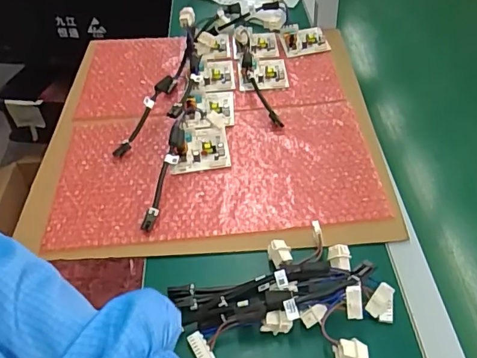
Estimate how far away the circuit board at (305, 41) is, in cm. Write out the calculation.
Edge pixels: (280, 41), (327, 41)
Real size ≈ 9.0 cm
Size in pixels = 327 − 280 = 47 px
Focal length ≈ 470 px
Distance from the camera = focal length × real size / size in pixels = 470 × 9.0 / 47 = 90.0 cm
